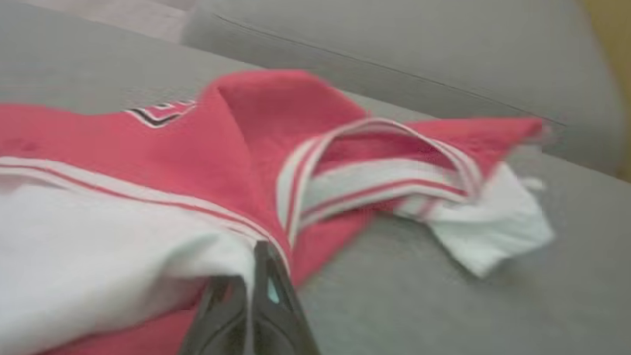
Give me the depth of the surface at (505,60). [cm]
48.3 centimetres.
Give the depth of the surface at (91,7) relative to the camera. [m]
1.080 metres.
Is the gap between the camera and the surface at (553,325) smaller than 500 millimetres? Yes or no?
Yes.
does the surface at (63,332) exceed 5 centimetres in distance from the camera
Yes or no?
Yes.
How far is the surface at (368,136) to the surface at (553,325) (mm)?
139 millimetres.
